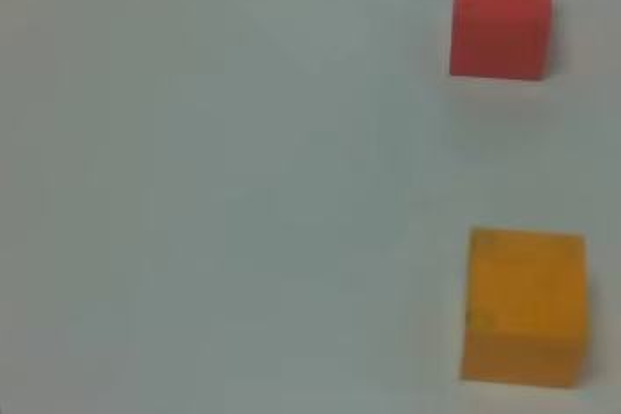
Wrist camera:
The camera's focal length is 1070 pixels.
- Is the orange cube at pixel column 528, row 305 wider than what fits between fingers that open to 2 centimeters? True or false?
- true
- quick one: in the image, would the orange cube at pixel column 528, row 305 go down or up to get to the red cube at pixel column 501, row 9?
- up
